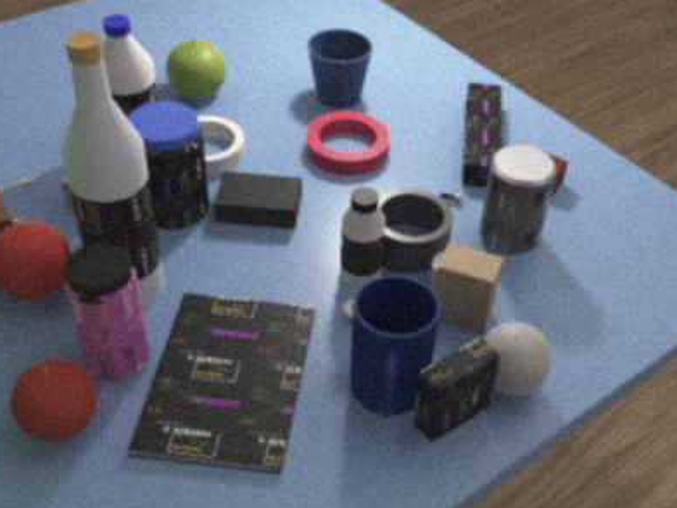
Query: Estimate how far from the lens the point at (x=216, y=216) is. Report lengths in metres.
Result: 1.112
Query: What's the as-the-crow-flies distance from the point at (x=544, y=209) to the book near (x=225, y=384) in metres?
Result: 0.413
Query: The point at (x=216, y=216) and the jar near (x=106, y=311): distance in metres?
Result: 0.273
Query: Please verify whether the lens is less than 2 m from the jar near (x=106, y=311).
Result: yes
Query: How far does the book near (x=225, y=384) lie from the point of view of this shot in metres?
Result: 0.925
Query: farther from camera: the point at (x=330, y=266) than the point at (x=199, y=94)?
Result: no
